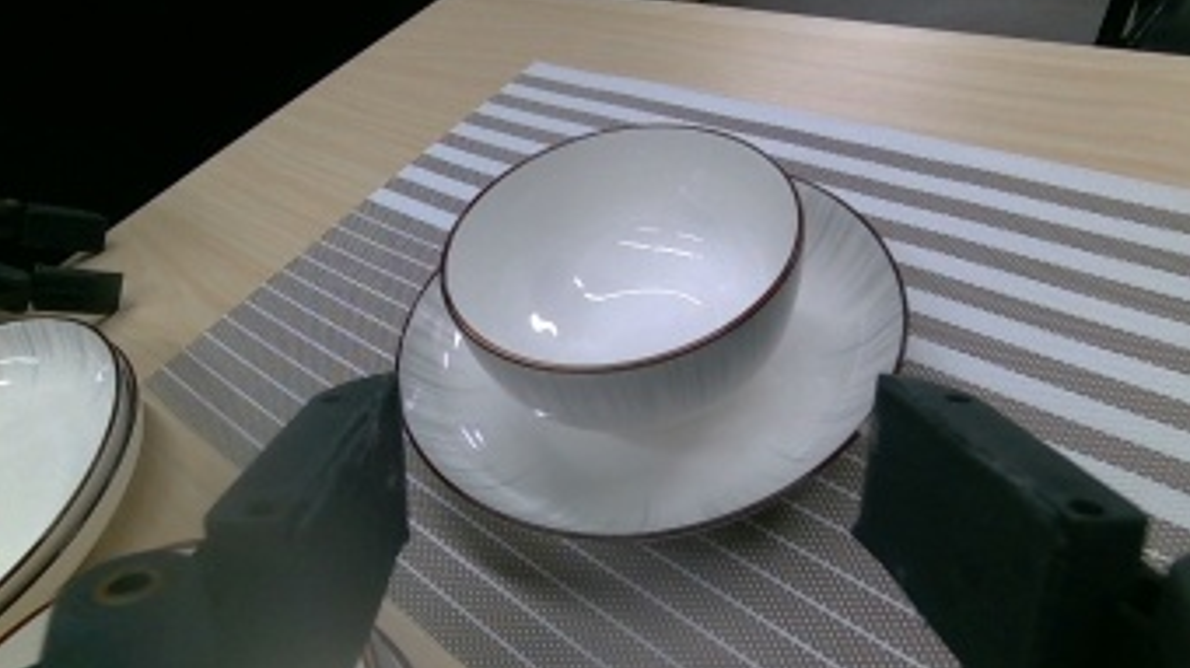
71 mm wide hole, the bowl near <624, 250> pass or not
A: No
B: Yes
A
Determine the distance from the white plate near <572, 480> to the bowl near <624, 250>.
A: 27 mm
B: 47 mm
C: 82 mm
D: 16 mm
C
